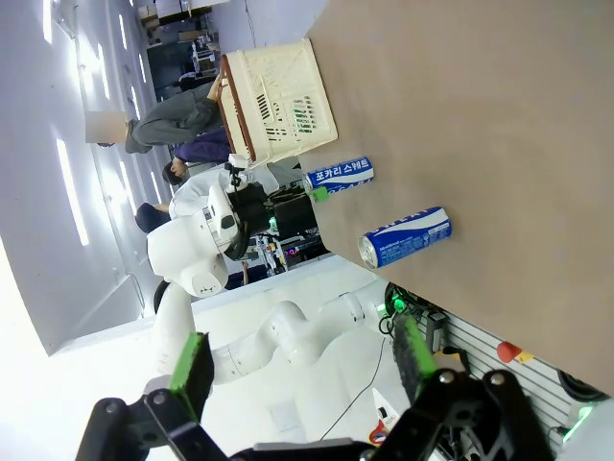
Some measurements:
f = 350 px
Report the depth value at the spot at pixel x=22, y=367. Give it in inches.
50.7 in
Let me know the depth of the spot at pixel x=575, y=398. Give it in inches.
15.1 in
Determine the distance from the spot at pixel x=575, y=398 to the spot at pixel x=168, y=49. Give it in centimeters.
745.2 cm
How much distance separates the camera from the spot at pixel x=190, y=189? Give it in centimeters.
191.0 cm
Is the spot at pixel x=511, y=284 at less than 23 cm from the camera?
no
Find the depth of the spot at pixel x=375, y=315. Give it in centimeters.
100.0 cm
